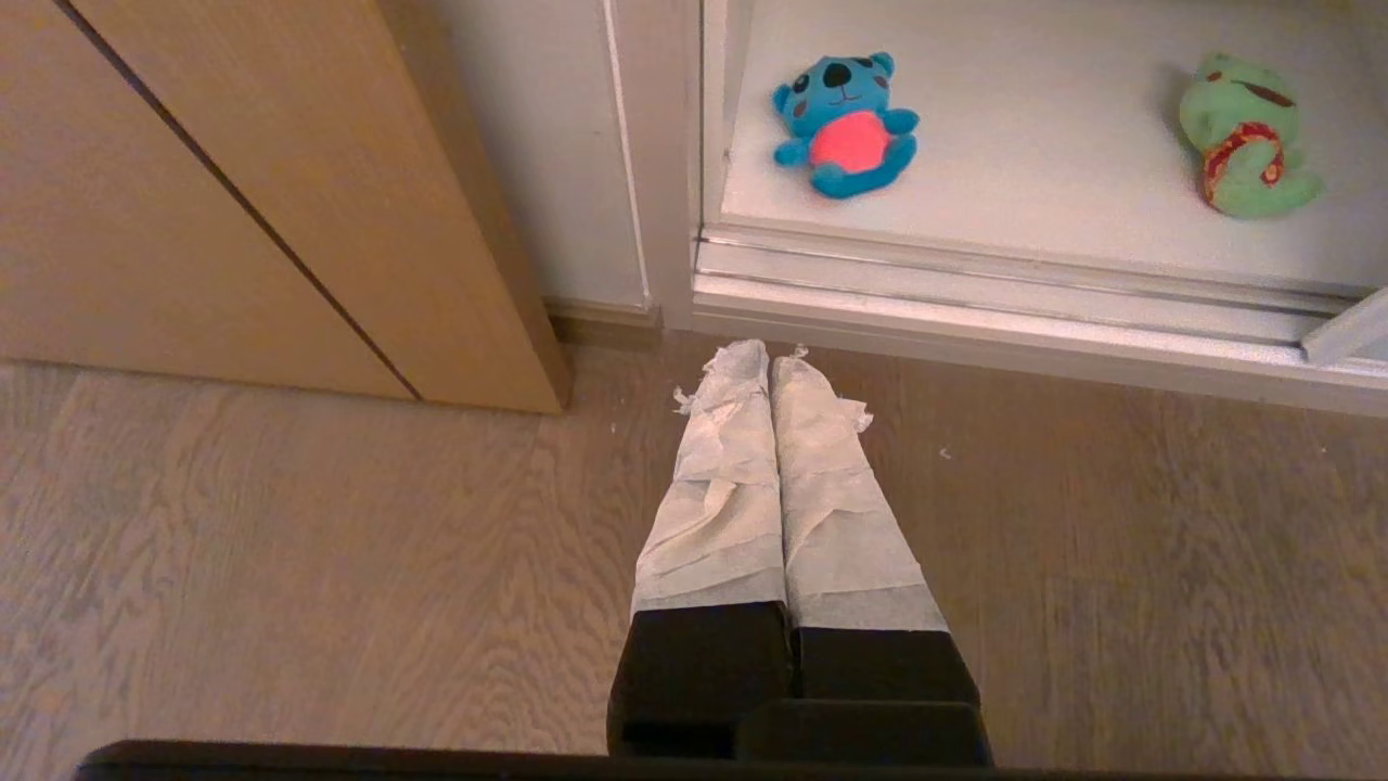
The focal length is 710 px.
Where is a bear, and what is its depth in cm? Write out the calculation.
Position in the image: (846, 125)
Edge pixels: (840, 57), (851, 195)
Span in the image = √((851 − 840)² + (195 − 57)²) = 138 px
Physical span ≈ 15.4 cm
Distance = focal length × physical span / span in the image = 710 × 15.4 / 138 = 79.2 cm
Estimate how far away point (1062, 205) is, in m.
0.786
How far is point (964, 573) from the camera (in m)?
0.703
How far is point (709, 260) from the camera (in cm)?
77.2
